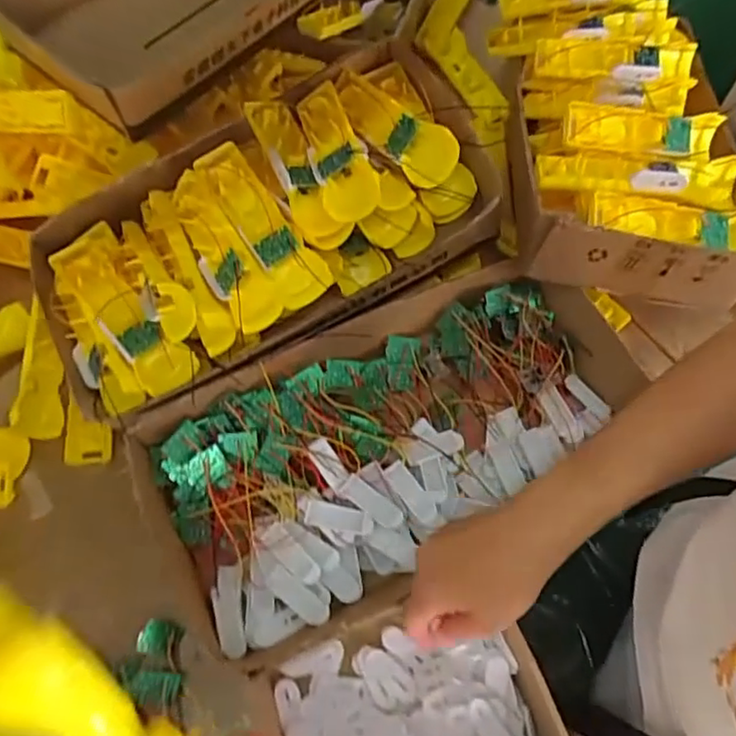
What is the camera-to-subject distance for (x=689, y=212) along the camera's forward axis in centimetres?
52.4

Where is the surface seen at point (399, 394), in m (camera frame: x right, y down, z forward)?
(0.031, 0.026, 0.590)

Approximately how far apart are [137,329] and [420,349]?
264mm

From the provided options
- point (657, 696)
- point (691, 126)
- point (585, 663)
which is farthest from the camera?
point (691, 126)

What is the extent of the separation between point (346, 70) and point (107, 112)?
252 mm

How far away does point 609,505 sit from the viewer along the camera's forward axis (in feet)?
1.219

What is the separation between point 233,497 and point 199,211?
25.3 centimetres

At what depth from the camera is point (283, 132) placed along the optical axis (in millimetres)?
556

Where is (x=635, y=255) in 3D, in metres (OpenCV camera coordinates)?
(0.232, -0.098, 0.528)

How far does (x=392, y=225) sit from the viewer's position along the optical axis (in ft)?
1.792

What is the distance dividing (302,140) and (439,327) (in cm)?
21.9

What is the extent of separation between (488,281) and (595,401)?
153mm

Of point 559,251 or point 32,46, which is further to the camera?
point 32,46

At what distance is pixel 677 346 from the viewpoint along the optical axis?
648 millimetres

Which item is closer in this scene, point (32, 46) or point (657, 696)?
point (657, 696)

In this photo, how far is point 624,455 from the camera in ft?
1.200

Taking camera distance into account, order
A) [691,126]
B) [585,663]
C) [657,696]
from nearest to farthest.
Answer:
[657,696] → [585,663] → [691,126]

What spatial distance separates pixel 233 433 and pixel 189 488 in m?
0.059

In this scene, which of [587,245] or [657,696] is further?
[587,245]

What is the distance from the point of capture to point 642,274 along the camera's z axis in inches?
21.55

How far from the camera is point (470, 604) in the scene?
0.398 metres

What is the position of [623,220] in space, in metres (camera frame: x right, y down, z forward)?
(0.217, -0.125, 0.516)

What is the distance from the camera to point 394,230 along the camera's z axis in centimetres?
55.0
